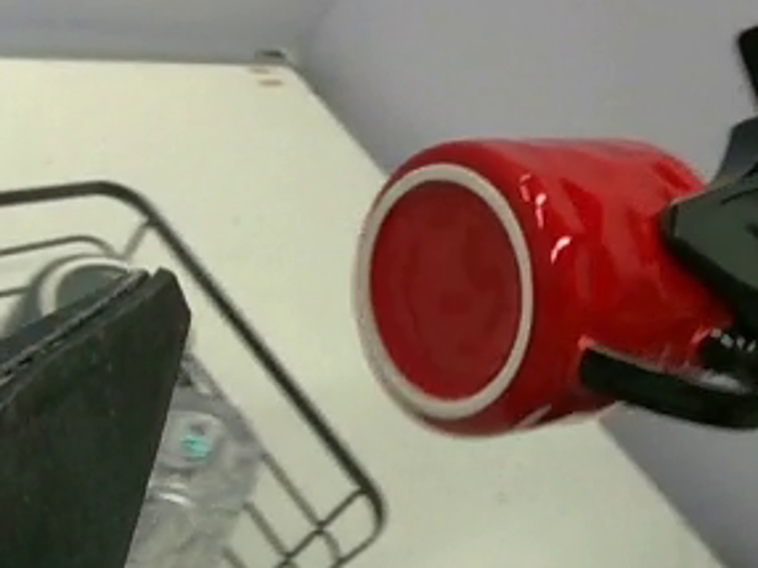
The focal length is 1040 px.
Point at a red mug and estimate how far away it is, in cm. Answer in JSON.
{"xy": [512, 256], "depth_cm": 26.9}
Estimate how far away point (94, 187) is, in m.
0.580
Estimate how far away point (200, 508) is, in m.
0.451
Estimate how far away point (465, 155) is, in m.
0.282
